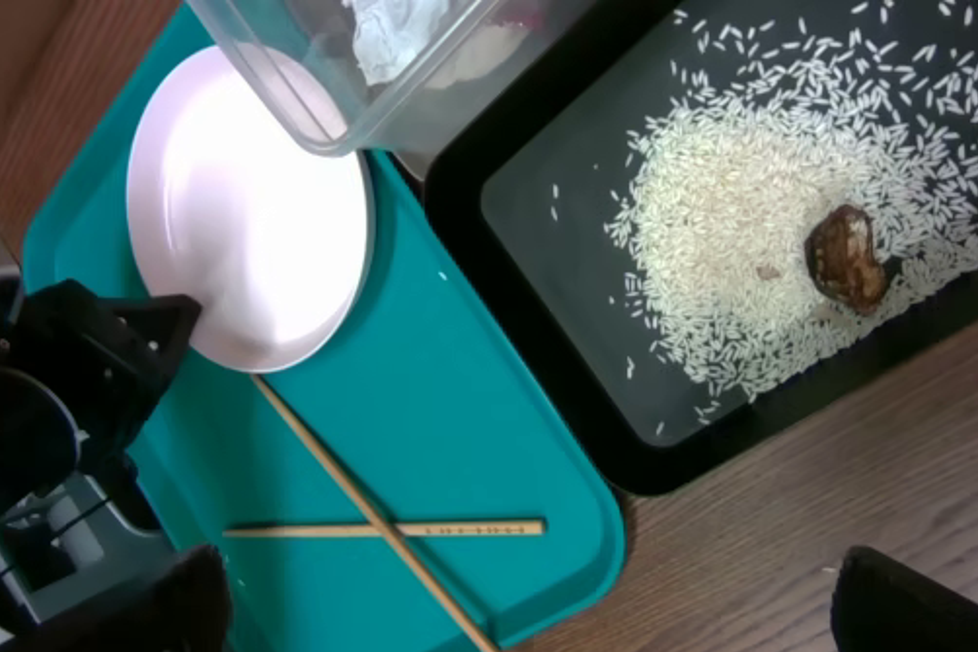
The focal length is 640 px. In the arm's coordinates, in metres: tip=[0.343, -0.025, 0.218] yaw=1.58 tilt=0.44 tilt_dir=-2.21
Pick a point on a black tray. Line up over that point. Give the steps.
Black tray: at (647, 468)
Going straight down, the gripper lands at: (694, 349)
Offset right in the image ≈ -0.019 m
Offset up in the image ≈ -0.059 m
Image right, in the arm's axes = (cos(yaw), sin(yaw)) = (cos(1.58), sin(1.58)) = (-0.009, 1.000)
Image up, in the arm's axes = (-sin(yaw), cos(yaw)) = (-1.000, -0.009)
Move = offset right * image right + offset up * image up = -0.019 * (-0.009, 1.000) + (-0.059) * (-1.000, -0.009) = (0.059, -0.018) m
Target = tip + move = (0.343, -0.025) + (0.059, -0.018) = (0.402, -0.043) m
Distance to move = sqrt(0.059^2 + (-0.018)^2) = 0.062 m
Lined up to begin with (within 0.02 m)? 0.062 >= 0.02, so no
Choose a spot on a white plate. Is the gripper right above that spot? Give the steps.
White plate: at (250, 213)
Going straight down, the gripper lands at: (694, 349)
Offset right in the image ≈ -0.268 m
Offset up in the image ≈ 0.065 m
Image right, in the arm's axes = (cos(yaw), sin(yaw)) = (cos(1.58), sin(1.58)) = (-0.009, 1.000)
Image up, in the arm's axes = (-sin(yaw), cos(yaw)) = (-1.000, -0.009)
Move = offset right * image right + offset up * image up = -0.268 * (-0.009, 1.000) + 0.065 * (-1.000, -0.009) = (-0.063, -0.269) m
Target = tip + move = (0.343, -0.025) + (-0.063, -0.269) = (0.280, -0.294) m
Distance to move = sqrt((-0.063)^2 + (-0.269)^2) = 0.276 m
Lined up (within 0.02 m)? 0.276 >= 0.02, so no
